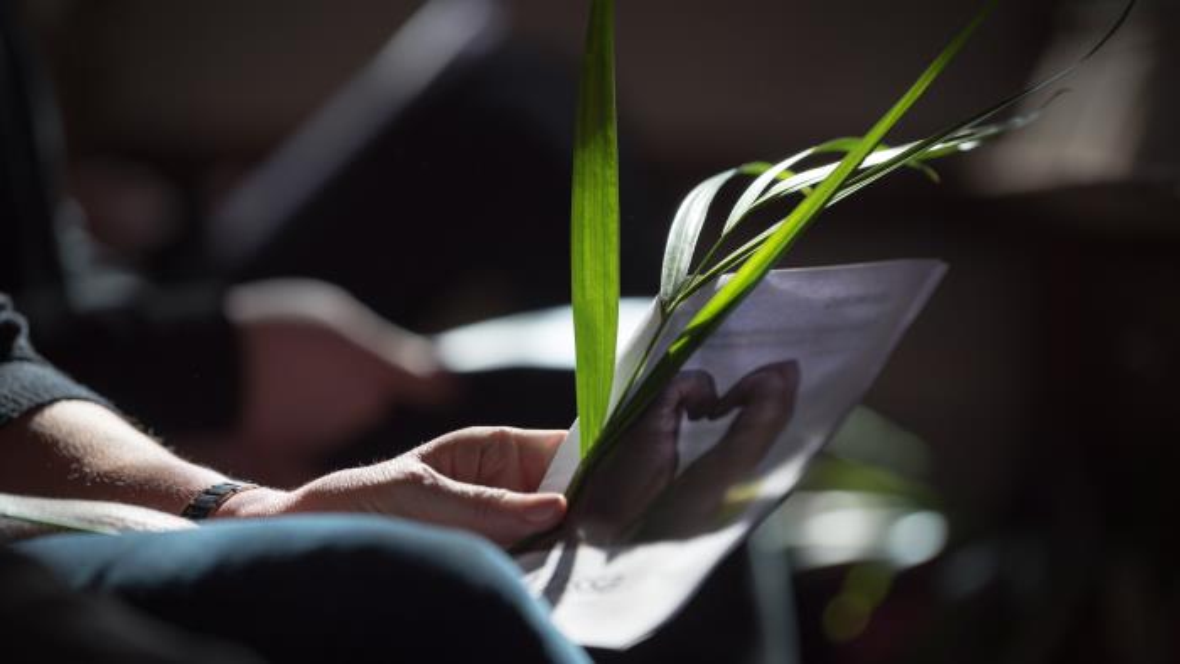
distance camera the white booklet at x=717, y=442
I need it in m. Approximately 0.811 meters.
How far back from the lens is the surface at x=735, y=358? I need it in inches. It's 31.5 inches away.
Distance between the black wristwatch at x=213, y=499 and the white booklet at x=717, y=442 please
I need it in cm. Close to 22.0 centimeters.
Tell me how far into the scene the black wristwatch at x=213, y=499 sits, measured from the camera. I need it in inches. It's 32.7 inches away.
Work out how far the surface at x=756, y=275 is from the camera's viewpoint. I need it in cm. Looks like 78.5 centimeters.
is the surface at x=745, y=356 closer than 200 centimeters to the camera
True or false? true
